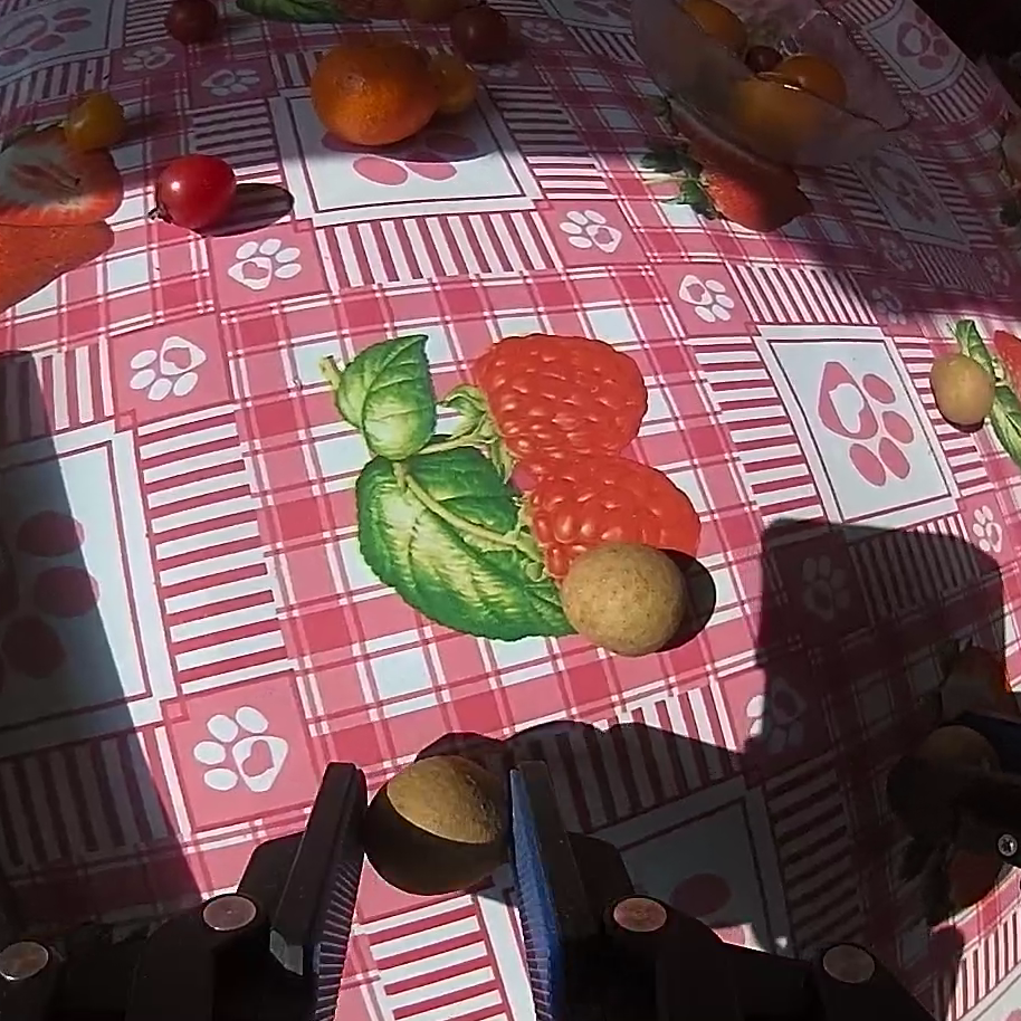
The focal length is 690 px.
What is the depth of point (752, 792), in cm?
15.5
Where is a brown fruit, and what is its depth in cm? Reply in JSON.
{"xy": [439, 823], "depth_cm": 11.1}
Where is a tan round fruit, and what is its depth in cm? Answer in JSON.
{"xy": [619, 592], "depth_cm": 13.6}
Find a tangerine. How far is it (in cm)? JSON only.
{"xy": [377, 93], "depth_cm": 15.3}
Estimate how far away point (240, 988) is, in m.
0.066
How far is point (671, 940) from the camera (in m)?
0.068
